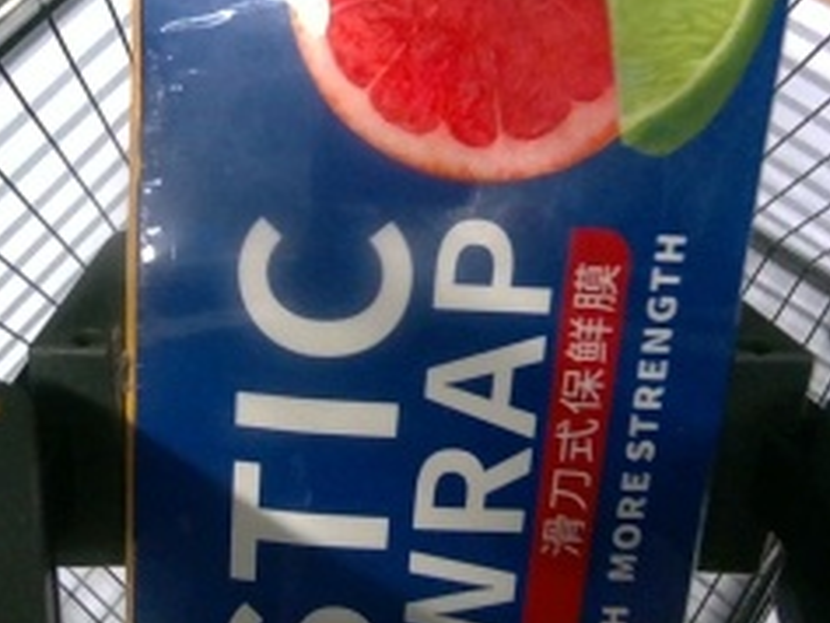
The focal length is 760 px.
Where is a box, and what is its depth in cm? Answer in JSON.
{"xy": [457, 85], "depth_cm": 5.4}
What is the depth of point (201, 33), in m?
0.055
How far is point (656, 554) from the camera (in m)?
0.062
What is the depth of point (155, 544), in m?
0.063
